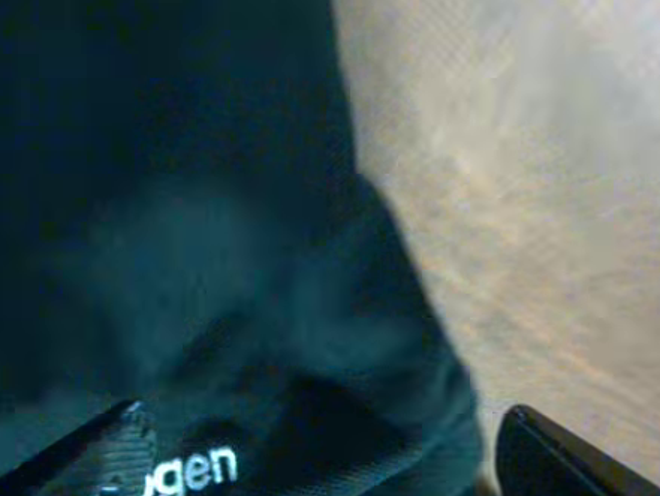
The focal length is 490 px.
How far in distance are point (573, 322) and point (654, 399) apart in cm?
7.5

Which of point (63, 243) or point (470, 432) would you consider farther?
point (470, 432)

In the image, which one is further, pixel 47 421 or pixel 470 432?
pixel 470 432

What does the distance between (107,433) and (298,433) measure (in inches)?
2.62

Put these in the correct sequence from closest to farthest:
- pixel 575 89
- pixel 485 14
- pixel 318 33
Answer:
pixel 318 33
pixel 485 14
pixel 575 89

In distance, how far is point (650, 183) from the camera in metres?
0.190

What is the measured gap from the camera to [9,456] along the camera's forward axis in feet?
0.345

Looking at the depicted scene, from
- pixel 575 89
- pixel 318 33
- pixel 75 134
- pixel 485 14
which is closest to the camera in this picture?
pixel 75 134

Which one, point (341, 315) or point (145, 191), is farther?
point (341, 315)

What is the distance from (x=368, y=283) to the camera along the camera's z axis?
140mm

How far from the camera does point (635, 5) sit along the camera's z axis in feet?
0.553

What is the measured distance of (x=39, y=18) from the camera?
92 millimetres

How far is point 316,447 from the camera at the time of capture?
13.5 cm

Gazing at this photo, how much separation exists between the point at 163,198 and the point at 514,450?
8.9 cm

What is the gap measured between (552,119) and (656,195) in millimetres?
68

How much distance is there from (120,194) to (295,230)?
4.4cm

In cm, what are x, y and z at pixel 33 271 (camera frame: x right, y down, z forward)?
(-6.3, 0.5, 10.1)

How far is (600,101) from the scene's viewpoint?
17.0 cm

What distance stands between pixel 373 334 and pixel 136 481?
74 millimetres

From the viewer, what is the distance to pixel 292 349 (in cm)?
13.2

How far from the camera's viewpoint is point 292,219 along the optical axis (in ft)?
0.417

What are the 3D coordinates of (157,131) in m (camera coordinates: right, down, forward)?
(-0.038, -0.026, 0.108)

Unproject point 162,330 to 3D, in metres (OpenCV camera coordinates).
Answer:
(-0.040, 0.020, 0.116)
